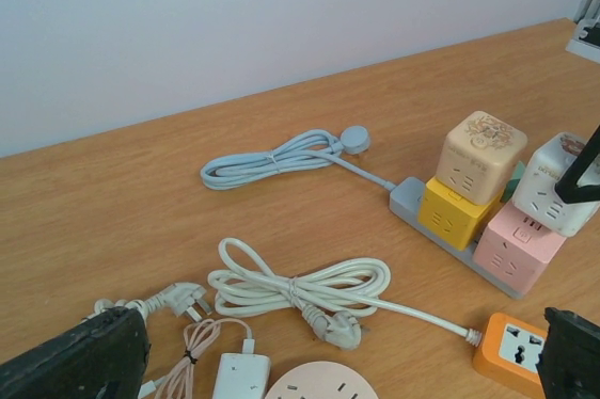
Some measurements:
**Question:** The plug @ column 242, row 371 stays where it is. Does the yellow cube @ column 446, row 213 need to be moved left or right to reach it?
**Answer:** Left.

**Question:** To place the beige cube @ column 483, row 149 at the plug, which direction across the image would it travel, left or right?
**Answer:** Left.

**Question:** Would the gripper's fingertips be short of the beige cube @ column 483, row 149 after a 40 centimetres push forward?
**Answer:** No.

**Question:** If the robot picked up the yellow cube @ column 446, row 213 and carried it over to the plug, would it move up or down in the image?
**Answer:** Down.

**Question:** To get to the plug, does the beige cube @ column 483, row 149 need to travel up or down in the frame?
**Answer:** Down.

